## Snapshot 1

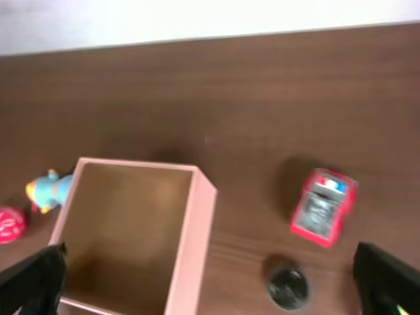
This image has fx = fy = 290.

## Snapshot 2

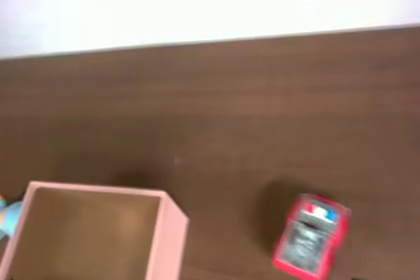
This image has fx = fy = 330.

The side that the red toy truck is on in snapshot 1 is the right.
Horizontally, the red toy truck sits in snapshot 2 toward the right.
